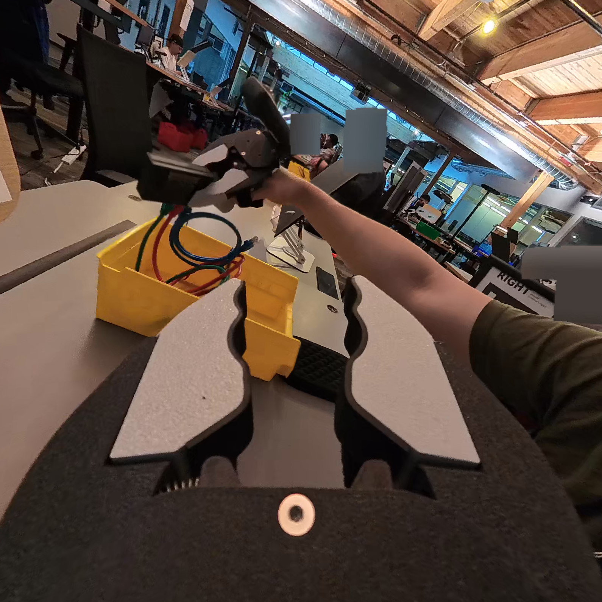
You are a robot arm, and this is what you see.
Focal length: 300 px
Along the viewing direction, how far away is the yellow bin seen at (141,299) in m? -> 0.402
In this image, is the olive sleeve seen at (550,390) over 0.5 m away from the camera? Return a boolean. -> false
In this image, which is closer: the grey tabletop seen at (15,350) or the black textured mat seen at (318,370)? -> grey tabletop
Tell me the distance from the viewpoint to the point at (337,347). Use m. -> 0.676
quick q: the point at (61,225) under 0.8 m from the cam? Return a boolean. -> true
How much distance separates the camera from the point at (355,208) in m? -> 2.265
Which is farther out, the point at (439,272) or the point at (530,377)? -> point at (439,272)
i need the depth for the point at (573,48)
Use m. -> 3.361
